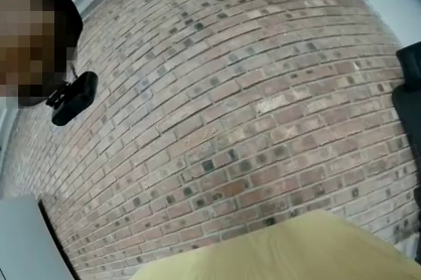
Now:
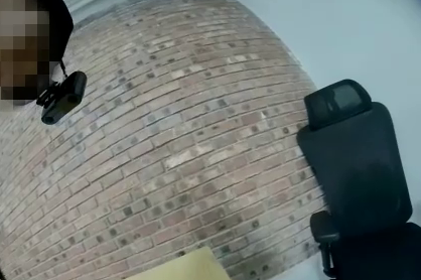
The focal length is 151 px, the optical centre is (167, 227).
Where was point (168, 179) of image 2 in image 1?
[260, 127]
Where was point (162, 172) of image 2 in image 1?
[253, 118]
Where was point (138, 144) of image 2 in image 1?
[220, 85]
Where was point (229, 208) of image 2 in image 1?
[330, 169]
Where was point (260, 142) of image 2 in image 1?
[358, 96]
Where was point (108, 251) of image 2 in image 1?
[180, 214]
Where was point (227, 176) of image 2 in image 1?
[328, 129]
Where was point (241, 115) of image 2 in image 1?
[334, 62]
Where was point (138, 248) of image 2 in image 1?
[217, 211]
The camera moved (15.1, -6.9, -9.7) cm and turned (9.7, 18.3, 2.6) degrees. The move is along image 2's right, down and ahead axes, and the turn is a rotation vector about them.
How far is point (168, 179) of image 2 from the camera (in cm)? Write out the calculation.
In image 1: (260, 127)
Lens distortion: too large to triangulate
Estimated depth ≈ 66.3 cm
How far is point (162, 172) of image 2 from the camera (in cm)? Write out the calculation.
In image 1: (253, 118)
Lens distortion: too large to triangulate
Estimated depth ≈ 66.0 cm
